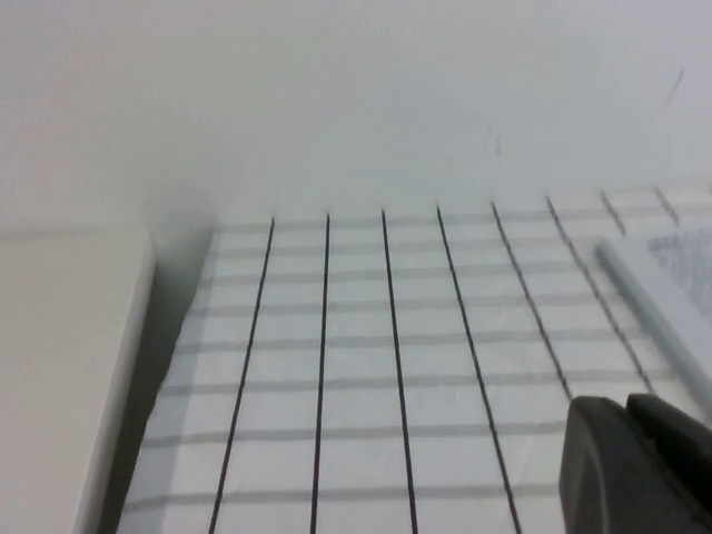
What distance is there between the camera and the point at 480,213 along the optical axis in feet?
1.93

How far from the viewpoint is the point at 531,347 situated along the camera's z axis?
1.414ft

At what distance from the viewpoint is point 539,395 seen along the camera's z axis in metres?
0.39

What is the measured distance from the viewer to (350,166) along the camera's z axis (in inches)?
22.67

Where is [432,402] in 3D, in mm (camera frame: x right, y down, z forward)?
(44, 78, 391)

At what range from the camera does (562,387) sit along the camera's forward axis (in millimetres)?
397

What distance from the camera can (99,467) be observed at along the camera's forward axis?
14.86 inches

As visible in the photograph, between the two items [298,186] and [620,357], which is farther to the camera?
[298,186]

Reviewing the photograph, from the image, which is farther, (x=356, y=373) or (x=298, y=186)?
(x=298, y=186)

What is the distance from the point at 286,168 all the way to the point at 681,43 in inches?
13.29

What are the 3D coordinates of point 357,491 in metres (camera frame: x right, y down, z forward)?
(0.000, 0.113, 0.339)

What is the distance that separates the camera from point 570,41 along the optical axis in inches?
20.99

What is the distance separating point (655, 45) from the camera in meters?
0.54

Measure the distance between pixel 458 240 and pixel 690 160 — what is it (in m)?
0.23

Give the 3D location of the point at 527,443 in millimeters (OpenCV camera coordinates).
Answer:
(92, 94, 362)

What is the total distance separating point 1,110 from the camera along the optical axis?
525 mm

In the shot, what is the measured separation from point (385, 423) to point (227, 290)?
18.4 cm

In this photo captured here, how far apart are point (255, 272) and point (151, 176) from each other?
0.13 meters

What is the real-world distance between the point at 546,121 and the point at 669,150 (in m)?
0.12

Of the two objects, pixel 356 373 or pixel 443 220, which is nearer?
pixel 356 373

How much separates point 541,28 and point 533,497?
364mm
